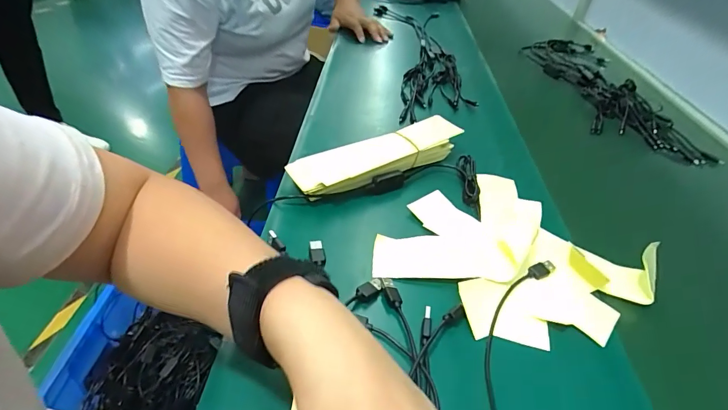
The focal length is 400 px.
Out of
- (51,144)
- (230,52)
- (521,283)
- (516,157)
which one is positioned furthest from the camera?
(230,52)

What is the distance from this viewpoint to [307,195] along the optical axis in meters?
0.452

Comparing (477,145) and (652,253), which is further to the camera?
(477,145)

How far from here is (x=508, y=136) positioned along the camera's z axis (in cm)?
61.4

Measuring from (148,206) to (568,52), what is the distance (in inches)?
44.96

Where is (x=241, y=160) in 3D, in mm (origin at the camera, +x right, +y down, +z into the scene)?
(-318, -115, 1026)

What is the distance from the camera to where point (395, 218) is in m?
0.449

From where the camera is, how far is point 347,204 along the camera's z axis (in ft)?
1.523

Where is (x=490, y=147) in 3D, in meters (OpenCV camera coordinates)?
(0.199, -0.090, 0.625)

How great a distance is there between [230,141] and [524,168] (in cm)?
72.4

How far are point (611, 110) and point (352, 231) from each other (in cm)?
61.6

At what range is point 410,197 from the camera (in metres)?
0.483

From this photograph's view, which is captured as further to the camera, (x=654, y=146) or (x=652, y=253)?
(x=654, y=146)

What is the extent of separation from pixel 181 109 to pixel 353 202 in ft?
1.780

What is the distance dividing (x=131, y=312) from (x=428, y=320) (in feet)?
3.044

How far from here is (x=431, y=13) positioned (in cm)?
115.8

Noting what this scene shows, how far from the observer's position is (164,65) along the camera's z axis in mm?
773

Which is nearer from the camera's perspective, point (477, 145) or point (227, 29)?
point (477, 145)

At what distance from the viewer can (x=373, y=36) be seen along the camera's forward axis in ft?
3.006

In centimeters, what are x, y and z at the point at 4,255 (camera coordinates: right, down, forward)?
(-17.2, 2.4, 19.0)

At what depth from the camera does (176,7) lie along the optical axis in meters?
0.711

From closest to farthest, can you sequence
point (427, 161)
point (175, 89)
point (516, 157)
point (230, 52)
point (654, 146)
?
1. point (427, 161)
2. point (516, 157)
3. point (654, 146)
4. point (175, 89)
5. point (230, 52)

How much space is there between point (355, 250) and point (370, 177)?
104 millimetres
